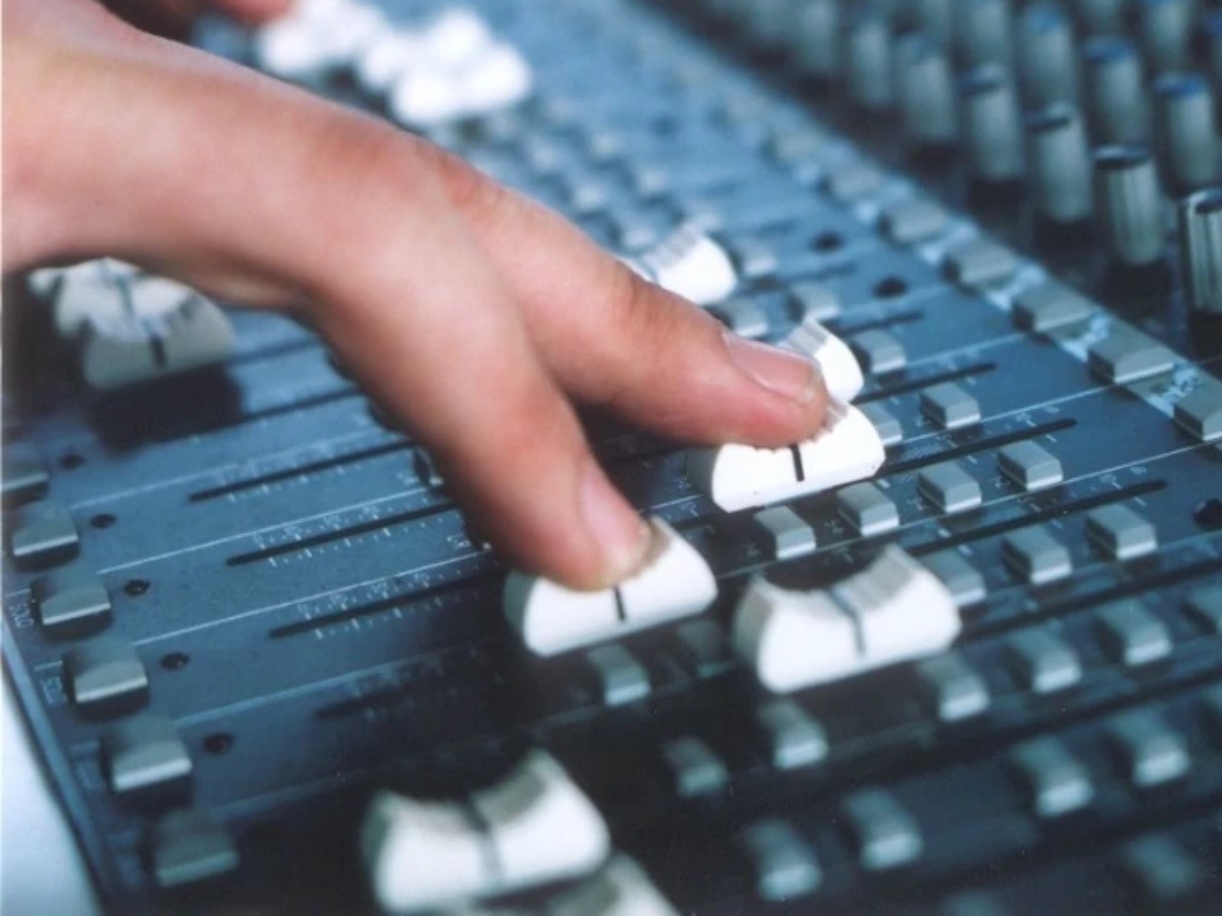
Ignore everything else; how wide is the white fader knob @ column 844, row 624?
approximately 0.9 centimeters

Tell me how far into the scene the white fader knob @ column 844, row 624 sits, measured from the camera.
approximately 29.7 centimeters

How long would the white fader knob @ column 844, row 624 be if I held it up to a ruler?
approximately 2.3 centimeters

